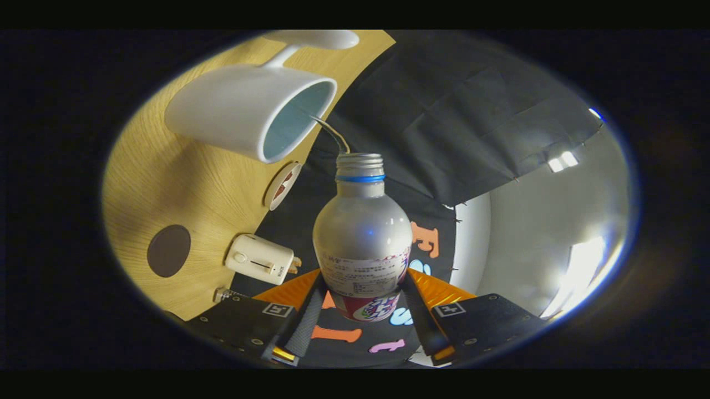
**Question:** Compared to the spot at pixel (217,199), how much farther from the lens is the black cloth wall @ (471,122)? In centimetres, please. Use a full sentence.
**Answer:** Behind the spot at pixel (217,199), at a greater camera distance, sits the black cloth wall @ (471,122), by 46.2cm.

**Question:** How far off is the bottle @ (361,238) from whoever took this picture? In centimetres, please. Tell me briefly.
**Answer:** The bottle @ (361,238) has a depth from the camera of 9.3cm.

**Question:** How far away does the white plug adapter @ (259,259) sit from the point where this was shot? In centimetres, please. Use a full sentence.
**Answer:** The camera's distance to the white plug adapter @ (259,259) comes out to 41.8cm.

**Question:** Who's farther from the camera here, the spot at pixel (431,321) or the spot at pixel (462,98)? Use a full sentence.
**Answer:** In terms of distance to the camera, between the spot at pixel (431,321) and the spot at pixel (462,98) the larger belongs to the spot at pixel (462,98).

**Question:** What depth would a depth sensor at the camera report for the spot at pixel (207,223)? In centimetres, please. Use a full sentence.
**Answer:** Along the camera's viewing axis, the spot at pixel (207,223) is 19.6cm out.

